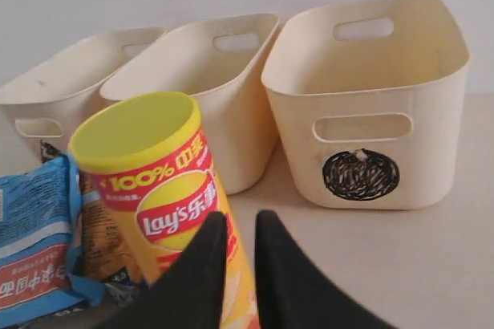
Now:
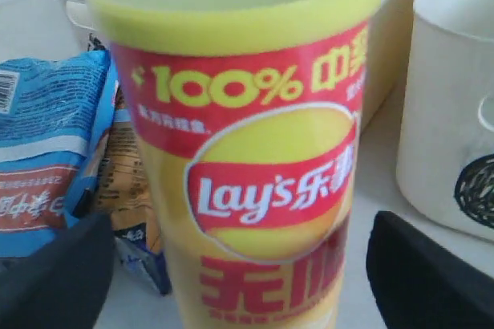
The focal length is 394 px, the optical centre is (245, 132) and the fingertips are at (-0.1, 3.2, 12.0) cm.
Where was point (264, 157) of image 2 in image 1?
[167, 201]
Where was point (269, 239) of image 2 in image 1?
[184, 237]
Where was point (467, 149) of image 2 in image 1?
[319, 157]
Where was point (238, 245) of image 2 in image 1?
[171, 245]
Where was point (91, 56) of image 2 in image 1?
[54, 163]
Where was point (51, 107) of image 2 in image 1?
[35, 206]
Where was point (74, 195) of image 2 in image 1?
[71, 261]
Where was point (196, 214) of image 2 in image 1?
[146, 236]
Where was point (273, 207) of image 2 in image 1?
[180, 221]
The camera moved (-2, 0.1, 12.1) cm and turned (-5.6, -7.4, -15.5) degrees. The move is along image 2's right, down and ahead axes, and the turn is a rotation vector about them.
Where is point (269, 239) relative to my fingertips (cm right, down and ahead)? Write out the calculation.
Same point in image 1: (184, 237)
Lens distortion: small
With the camera's turn undone = (184, 237) rotated by (5.6, 7.4, 15.5) degrees = (216, 183)
Parallax in y = 183 − 239 = -56 px
Pixels from centre = 183 − 132 = 51 px
Depth = (focal length × move down − pixels from centre × move ahead) / parallax = (394 × 0.1 − 51 × 12.1) / (-56) = (39.4 − 617.1) / (-56) = -577.7 / (-56) = 10.3 cm
Right of the camera = (x − centre x) × depth / focal length = (269 − 245) × 10.3 / 394 = 0.6 cm
Down from the camera = (y − centre y) × depth / focal length = (239 − 132) × 10.3 / 394 = 2.8 cm
From the fingertips = (right, down, depth) − fingertips = (0.6, 2.8, 10.3) − (-0.1, 3.2, 12.0) = (0.7, -0.4, -1.7) cm
Is that point where the fingertips would close? yes
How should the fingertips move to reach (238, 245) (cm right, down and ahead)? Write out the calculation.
Same point in image 1: (171, 245)
Lens distortion: small
With the camera's turn undone = (171, 245) rotated by (5.6, 7.4, 15.5) degrees = (202, 187)
Parallax in y = 187 − 245 = -58 px
Pixels from centre = 187 − 132 = 55 px
Depth = (focal length × move down − pixels from centre × move ahead) / parallax = (394 × 0.1 − 55 × 12.1) / (-58) = (39.4 − 665.5) / (-58) = -626.1 / (-58) = 10.8 cm
Right of the camera = (x − centre x) × depth / focal length = (238 − 245) × 10.8 / 394 = -0.2 cm
Down from the camera = (y − centre y) × depth / focal length = (245 − 132) × 10.8 / 394 = 3.1 cm
From the fingertips = (right, down, depth) − fingertips = (-0.2, 3.1, 10.8) − (-0.1, 3.2, 12.0) = (-0.1, -0.1, -1.2) cm
Is that point where the fingertips would close? yes
